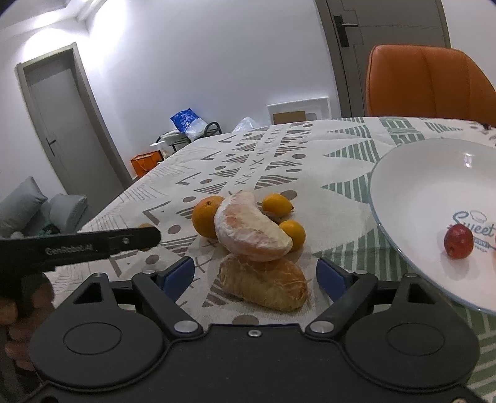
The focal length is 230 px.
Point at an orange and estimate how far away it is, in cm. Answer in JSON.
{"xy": [204, 211], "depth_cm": 21.2}
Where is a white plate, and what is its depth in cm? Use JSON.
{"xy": [427, 186], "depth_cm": 17.7}
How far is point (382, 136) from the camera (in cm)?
29.5
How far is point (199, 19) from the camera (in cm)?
133.7
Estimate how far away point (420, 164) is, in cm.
18.3
